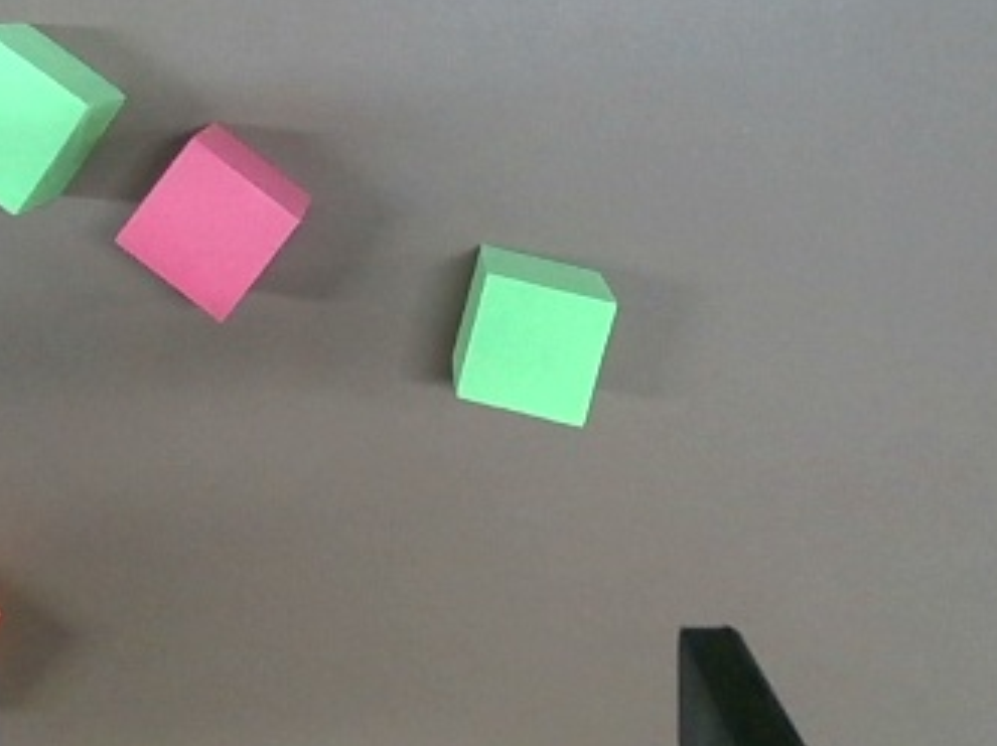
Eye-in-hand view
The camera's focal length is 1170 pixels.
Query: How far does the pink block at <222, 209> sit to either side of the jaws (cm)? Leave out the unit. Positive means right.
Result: -6.9
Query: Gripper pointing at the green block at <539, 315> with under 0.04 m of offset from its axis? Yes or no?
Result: no
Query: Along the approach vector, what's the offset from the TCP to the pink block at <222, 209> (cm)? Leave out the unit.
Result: 34.8
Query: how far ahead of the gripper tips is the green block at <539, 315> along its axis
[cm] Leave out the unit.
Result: 35.6
